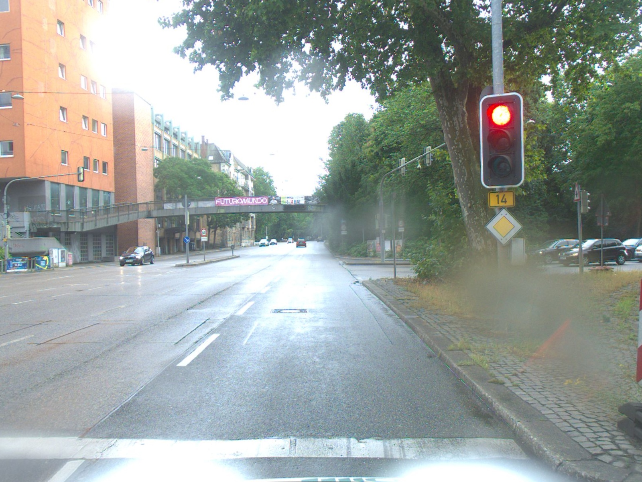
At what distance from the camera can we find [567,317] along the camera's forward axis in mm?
11495

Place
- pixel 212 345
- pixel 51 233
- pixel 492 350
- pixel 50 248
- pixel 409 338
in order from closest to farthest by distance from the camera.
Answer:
pixel 492 350 < pixel 212 345 < pixel 409 338 < pixel 50 248 < pixel 51 233

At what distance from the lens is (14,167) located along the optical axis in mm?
55157

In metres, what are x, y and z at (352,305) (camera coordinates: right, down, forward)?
(0.73, 1.45, 15.31)

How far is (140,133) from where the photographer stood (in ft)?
260

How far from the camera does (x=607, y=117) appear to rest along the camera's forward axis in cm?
5756

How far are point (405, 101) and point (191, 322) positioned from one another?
4639 centimetres

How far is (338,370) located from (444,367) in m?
1.35

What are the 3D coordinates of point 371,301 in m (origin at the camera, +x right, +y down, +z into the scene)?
(1.27, 1.46, 16.32)

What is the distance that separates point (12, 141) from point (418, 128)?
3478 centimetres

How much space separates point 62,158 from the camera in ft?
200

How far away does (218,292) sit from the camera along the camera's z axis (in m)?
20.4

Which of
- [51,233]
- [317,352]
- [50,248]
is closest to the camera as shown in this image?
[317,352]

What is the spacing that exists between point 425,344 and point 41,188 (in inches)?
2195

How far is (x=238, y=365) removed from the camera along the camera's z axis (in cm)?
807

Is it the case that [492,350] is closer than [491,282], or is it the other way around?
[492,350]

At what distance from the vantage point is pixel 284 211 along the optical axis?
7633cm

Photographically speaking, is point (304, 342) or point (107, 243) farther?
point (107, 243)

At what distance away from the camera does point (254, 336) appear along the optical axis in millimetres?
10572

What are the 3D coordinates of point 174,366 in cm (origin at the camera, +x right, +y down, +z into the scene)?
(-182, 147, 801)

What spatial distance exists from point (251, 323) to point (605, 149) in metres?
61.7

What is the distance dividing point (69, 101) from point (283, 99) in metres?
43.9

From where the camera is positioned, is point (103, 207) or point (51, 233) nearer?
point (51, 233)
